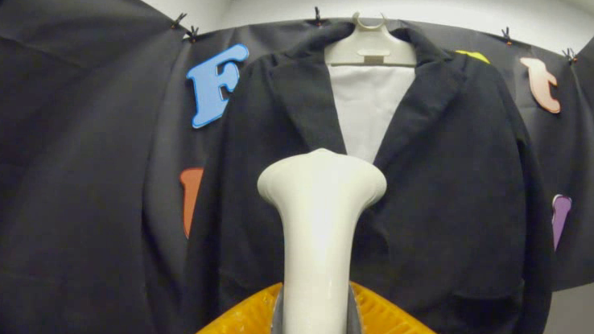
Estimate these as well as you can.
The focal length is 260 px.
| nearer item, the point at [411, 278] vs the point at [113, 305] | The point at [411, 278]. |
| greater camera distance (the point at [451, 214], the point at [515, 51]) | The point at [515, 51]. |
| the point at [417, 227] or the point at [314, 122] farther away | The point at [314, 122]. |
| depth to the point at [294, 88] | 0.304m. |
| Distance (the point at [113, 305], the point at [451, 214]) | 0.991m. |
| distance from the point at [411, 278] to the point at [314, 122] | 0.212m. |
